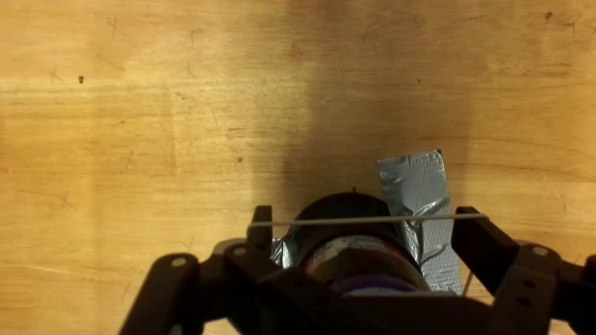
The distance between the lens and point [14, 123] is 28.6 centimetres.
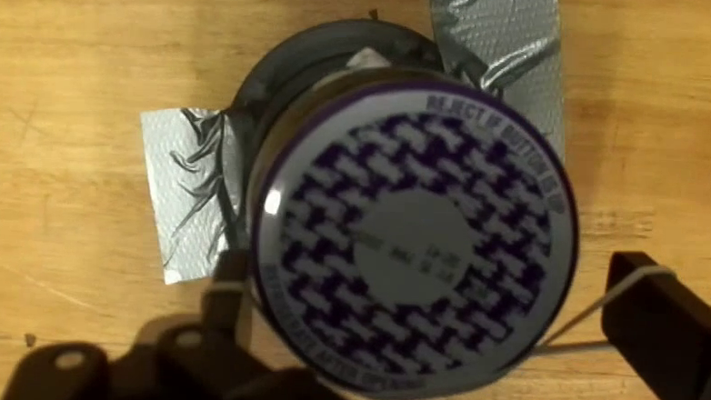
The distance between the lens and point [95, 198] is 26.6 centimetres.
